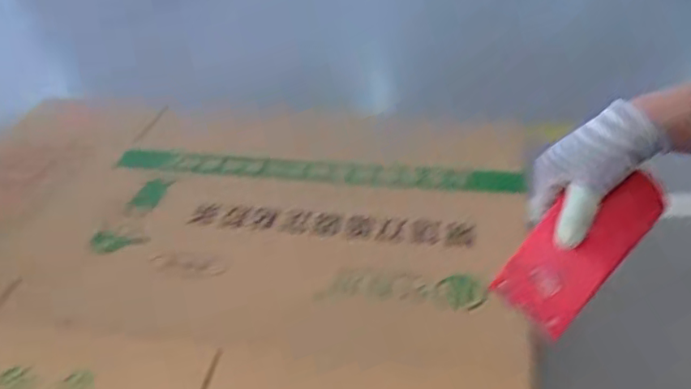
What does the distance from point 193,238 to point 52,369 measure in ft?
1.57

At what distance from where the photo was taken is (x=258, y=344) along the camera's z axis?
0.92 meters

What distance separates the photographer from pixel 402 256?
1188mm

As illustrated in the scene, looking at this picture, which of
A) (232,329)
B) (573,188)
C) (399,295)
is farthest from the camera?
(399,295)

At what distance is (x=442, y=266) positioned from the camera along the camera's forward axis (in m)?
1.15

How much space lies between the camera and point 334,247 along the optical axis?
1.21 m

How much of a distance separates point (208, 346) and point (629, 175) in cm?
63.8

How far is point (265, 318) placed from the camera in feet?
3.35

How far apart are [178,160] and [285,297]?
57.5cm

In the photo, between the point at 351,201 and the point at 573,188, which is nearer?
the point at 573,188

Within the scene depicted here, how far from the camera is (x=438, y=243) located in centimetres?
121.1

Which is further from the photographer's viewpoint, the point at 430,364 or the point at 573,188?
the point at 430,364

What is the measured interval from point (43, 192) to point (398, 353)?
34.92 inches

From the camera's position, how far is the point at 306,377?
910 mm

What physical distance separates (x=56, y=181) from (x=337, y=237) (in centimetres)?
65.5

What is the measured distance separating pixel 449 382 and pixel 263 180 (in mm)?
652

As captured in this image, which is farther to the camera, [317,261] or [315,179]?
[315,179]

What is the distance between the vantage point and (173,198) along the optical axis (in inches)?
53.95

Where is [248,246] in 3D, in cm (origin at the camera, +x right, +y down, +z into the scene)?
(-20.0, 10.8, 123.5)

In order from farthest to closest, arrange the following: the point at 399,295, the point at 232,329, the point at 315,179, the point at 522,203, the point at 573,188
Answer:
1. the point at 315,179
2. the point at 522,203
3. the point at 399,295
4. the point at 232,329
5. the point at 573,188

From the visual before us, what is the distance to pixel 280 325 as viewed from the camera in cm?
100.2

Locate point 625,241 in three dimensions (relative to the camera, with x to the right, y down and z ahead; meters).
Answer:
(0.241, 0.041, 0.516)

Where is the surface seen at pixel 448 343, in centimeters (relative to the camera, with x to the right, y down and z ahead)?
(17.2, 24.7, 99.6)
